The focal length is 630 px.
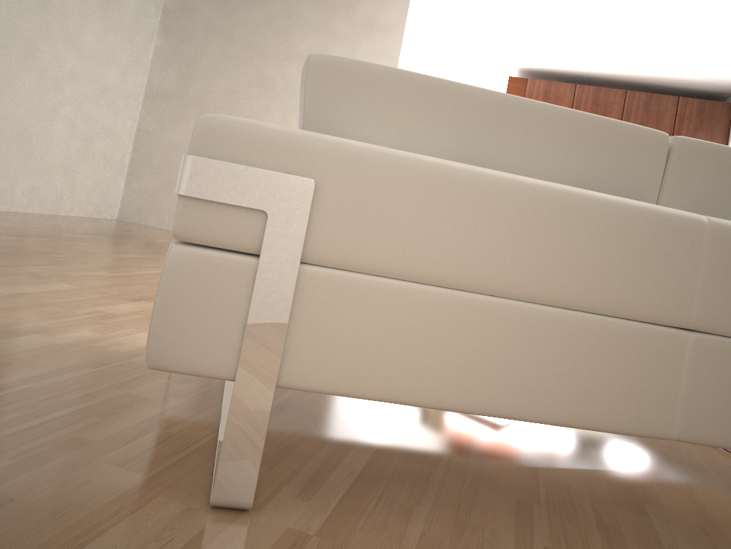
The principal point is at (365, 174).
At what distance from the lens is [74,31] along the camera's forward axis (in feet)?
17.0

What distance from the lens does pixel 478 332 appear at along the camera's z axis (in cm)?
100

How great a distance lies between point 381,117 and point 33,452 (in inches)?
31.0

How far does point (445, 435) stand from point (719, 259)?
73cm

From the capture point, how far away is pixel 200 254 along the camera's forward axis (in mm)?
926

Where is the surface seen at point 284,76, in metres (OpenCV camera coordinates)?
(-0.76, -0.92, 5.86)

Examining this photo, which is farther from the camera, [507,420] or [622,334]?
[507,420]

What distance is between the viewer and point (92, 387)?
1.33m

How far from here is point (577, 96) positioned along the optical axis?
26.5ft

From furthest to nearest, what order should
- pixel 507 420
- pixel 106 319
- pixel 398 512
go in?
pixel 106 319, pixel 507 420, pixel 398 512

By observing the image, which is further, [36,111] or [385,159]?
[36,111]

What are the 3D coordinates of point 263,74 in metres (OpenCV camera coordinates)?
(-0.97, -0.94, 5.91)

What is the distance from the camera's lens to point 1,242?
3.14 metres

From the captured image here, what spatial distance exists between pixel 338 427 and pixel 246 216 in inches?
26.2

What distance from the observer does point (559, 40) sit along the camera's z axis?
22.8 ft

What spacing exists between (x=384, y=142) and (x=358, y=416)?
72 centimetres

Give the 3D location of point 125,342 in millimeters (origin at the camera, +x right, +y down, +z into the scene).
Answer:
(-663, 465, 1726)

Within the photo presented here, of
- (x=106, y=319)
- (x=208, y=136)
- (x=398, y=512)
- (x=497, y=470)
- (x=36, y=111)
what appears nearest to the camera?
(x=208, y=136)

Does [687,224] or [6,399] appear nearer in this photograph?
[687,224]

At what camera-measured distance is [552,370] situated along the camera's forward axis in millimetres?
1020

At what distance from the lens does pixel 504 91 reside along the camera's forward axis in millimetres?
8955

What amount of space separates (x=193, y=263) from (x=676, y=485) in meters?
1.22

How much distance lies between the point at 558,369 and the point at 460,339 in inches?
6.9
